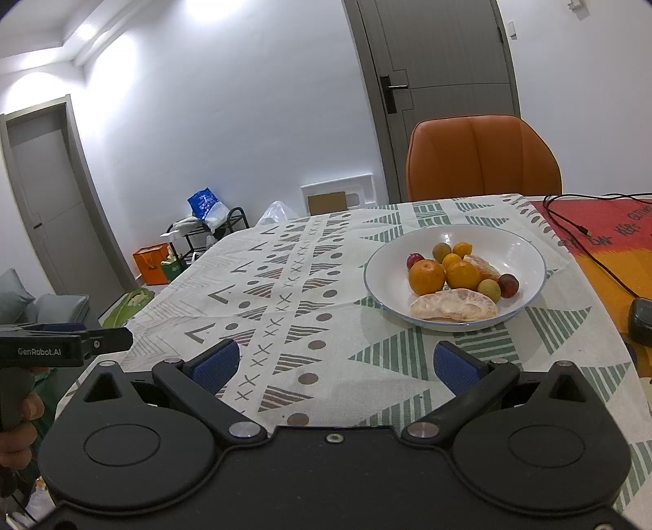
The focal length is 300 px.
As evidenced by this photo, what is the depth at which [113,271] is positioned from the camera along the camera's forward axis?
2.33 meters

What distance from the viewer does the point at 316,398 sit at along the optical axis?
9.80 inches

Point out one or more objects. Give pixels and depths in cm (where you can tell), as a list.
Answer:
- white bowl [525,255]: 30.6 cm
- orange chair [483,157]: 77.8 cm
- black cable [570,222]

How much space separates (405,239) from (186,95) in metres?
2.08

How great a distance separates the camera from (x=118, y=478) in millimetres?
33

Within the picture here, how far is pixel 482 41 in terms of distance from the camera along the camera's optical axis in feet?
3.98

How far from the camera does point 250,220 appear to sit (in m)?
2.09

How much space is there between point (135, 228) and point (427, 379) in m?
2.88

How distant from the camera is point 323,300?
38.4cm

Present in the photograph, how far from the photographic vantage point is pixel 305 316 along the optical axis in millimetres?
362

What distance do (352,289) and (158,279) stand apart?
2.53 metres

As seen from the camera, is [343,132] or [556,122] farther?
[343,132]

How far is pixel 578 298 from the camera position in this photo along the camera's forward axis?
0.25 meters

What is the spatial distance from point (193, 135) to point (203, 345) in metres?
2.00

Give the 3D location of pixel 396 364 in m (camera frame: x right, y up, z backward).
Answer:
(0.056, -0.086, -0.263)

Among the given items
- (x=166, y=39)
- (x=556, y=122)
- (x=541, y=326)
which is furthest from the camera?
(x=166, y=39)

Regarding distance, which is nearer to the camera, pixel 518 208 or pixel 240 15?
pixel 518 208

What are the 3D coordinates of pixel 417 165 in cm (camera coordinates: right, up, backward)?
(21.9, 27.6, -75.8)
